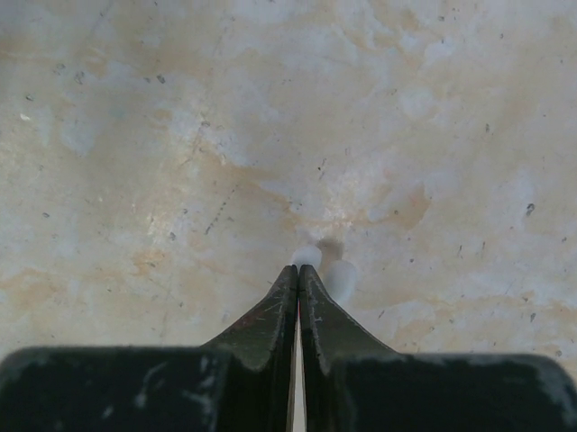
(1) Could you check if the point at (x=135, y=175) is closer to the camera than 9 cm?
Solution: No.
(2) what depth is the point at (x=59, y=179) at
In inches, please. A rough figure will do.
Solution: ~6 in.
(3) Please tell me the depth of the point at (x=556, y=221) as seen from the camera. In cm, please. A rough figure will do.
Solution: ~17 cm.
